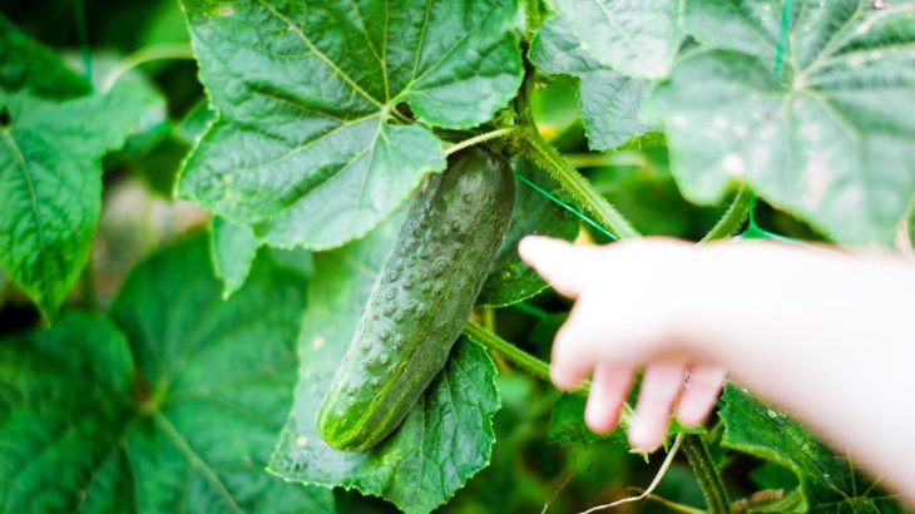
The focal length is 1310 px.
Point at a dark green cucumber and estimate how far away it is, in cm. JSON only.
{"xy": [420, 300], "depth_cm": 47.1}
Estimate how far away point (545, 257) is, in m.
0.389
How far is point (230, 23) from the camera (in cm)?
45.6
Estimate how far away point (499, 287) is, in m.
0.528
